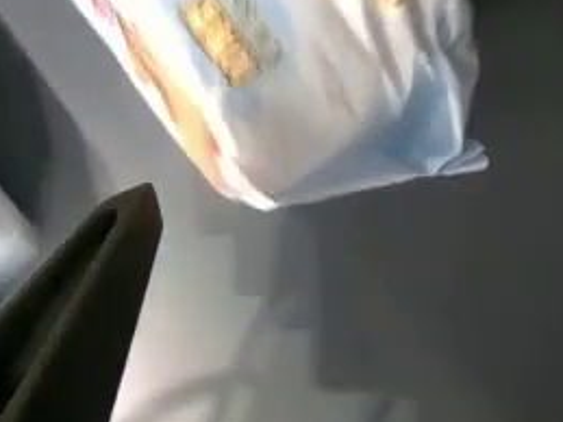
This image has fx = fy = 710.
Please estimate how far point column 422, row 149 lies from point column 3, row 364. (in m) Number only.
0.10
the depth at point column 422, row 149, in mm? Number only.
165
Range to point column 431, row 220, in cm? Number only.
25
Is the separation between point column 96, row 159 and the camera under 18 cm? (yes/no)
no
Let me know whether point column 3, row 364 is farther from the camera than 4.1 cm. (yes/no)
yes
